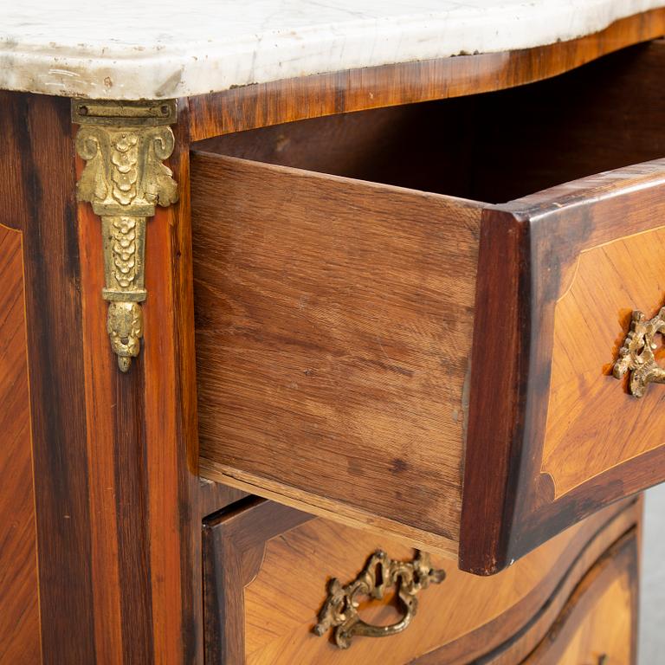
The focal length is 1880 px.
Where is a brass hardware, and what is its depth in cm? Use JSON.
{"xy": [124, 198], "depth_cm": 93.6}
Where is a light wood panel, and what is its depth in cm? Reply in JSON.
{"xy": [334, 340], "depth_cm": 92.9}
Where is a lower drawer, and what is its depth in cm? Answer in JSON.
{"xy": [449, 612], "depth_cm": 122.0}
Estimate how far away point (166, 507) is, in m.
0.998
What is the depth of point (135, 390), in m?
0.979
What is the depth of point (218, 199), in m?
0.949
